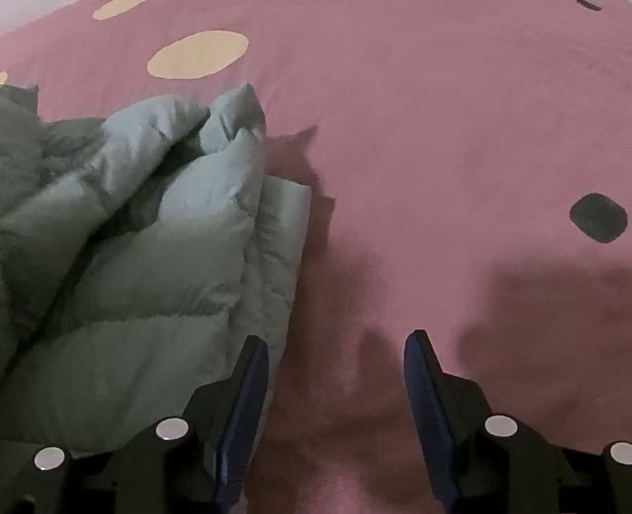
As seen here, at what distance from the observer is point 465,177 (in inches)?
9.49

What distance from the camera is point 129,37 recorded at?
43.4 centimetres

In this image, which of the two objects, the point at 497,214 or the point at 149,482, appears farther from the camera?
the point at 497,214

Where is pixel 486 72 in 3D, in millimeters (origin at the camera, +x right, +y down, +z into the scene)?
(139, -151, 304)

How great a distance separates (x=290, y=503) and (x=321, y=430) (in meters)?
0.035

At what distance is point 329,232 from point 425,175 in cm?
7.0

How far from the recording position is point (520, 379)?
0.556 ft

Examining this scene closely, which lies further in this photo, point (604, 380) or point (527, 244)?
point (527, 244)

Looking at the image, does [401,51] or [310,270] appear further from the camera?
[401,51]

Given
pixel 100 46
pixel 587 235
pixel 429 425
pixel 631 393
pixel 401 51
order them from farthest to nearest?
pixel 100 46 > pixel 401 51 > pixel 587 235 > pixel 631 393 > pixel 429 425

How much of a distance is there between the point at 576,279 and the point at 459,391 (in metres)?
0.148

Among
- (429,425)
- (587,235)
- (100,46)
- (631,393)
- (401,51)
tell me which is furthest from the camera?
(100,46)

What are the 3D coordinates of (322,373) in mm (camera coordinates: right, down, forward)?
(3, 52, 185)

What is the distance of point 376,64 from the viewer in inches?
12.70

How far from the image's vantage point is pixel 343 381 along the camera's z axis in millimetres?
182

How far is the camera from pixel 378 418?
0.171 m

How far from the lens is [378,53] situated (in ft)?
1.094

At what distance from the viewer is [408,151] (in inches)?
10.22

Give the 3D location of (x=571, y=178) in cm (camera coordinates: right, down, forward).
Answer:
(16.2, -4.9, 23.1)

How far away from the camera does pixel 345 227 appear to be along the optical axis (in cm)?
23.0

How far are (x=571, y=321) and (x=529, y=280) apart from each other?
0.103 feet

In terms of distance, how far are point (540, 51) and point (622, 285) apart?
24.8cm

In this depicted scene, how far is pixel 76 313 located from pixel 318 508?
12.2 cm
